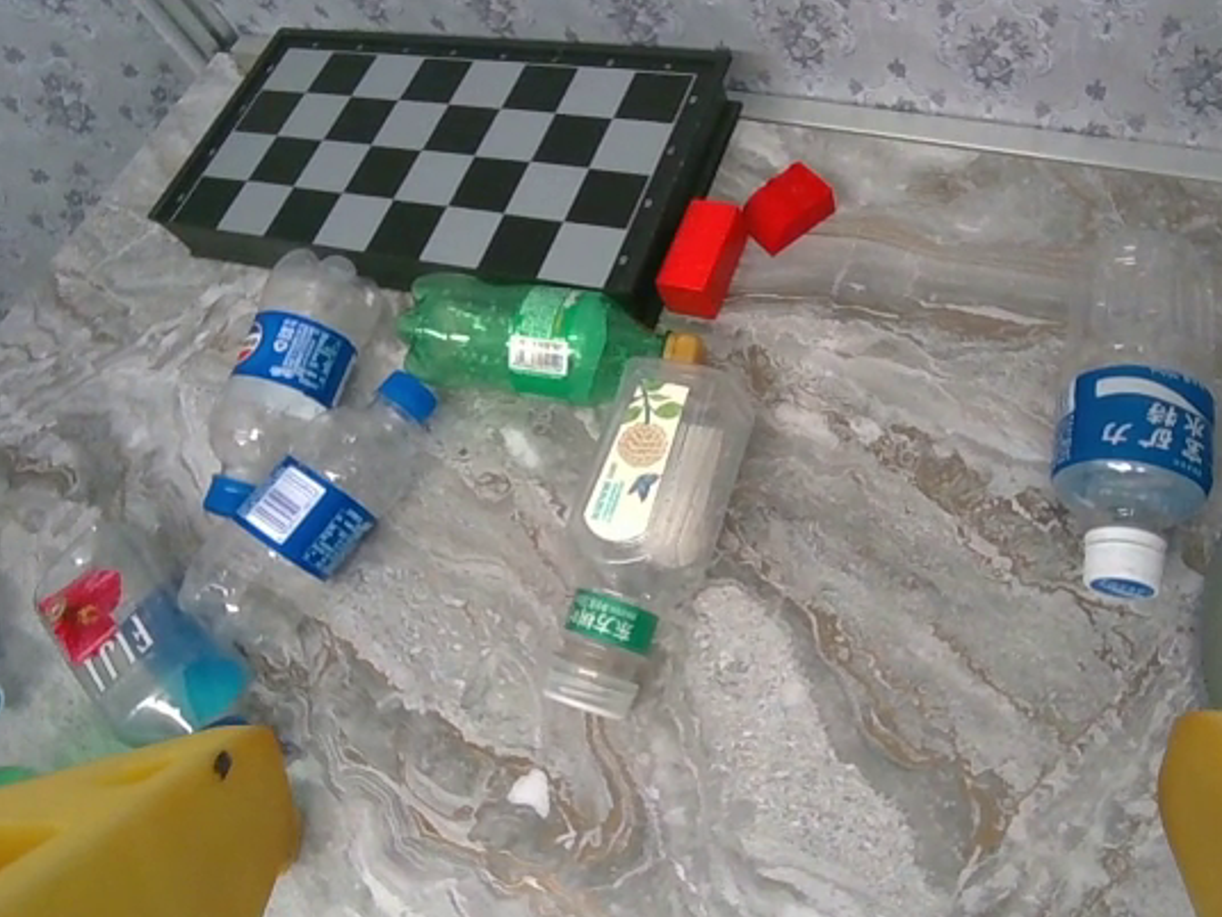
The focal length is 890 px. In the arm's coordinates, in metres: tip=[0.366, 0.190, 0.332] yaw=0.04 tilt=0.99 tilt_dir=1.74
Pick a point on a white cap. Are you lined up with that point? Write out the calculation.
White cap: at (1125, 560)
Going straight down, the gripper lands at: (881, 899)
Error right in the picture ~ 0.113 m
Error up in the picture ~ 0.115 m
Picture right, in the arm's axes = (cos(yaw), sin(yaw)) = (cos(0.04), sin(0.04)) = (0.999, 0.040)
Picture up, in the arm's axes = (-sin(yaw), cos(yaw)) = (-0.040, 0.999)
Move = error right * picture right + error up * picture up = 0.113 * (0.999, 0.040) + 0.115 * (-0.040, 0.999) = (0.108, 0.119) m
Goal = tip + move = (0.366, 0.190) + (0.108, 0.119) = (0.474, 0.309) m
Distance to move = sqrt(0.108**2 + 0.119**2) = 0.161 m
Lined up (within 0.02 m)? 0.161 >= 0.02, so no
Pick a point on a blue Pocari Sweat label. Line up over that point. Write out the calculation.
Blue Pocari Sweat label: at (1129, 411)
Going straight down, the gripper lands at: (881, 899)
Error right in the picture ~ 0.124 m
Error up in the picture ~ 0.170 m
Picture right, in the arm's axes = (cos(yaw), sin(yaw)) = (cos(0.04), sin(0.04)) = (0.999, 0.040)
Picture up, in the arm's axes = (-sin(yaw), cos(yaw)) = (-0.040, 0.999)
Move = error right * picture right + error up * picture up = 0.124 * (0.999, 0.040) + 0.170 * (-0.040, 0.999) = (0.117, 0.175) m
Goal = tip + move = (0.366, 0.190) + (0.117, 0.175) = (0.483, 0.365) m
Distance to move = sqrt(0.117**2 + 0.175**2) = 0.211 m
Lined up to begin with (within 0.02 m)? 0.211 >= 0.02, so no
